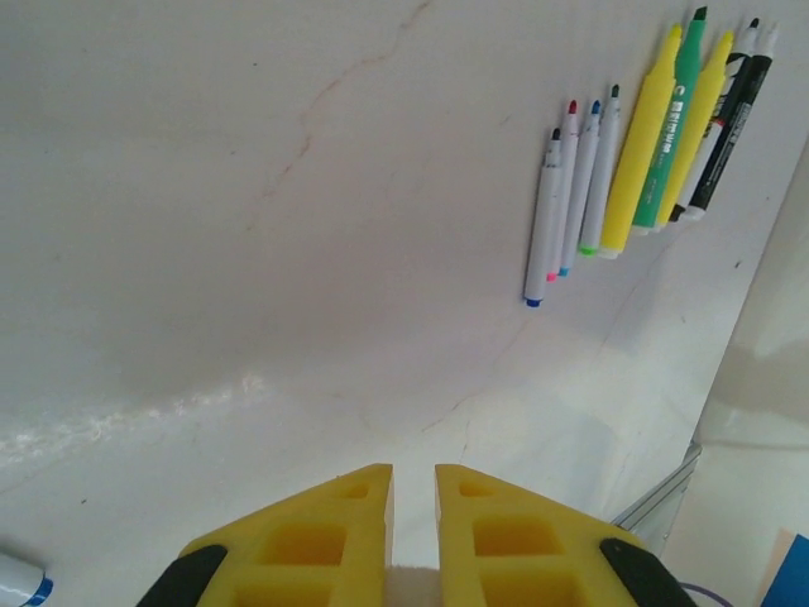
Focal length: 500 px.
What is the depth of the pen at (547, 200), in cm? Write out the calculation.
Real span ≈ 8.7 cm
Edge pixels: (533, 306), (557, 129)
Span in the image = √((557 − 533)² + (306 − 129)²) = 179 px
Distance from the camera = focal length × real span / span in the image = 500 × 8.7 / 179 = 24.3 cm
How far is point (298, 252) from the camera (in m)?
0.166
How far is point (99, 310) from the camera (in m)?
0.133
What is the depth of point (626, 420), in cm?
43.1
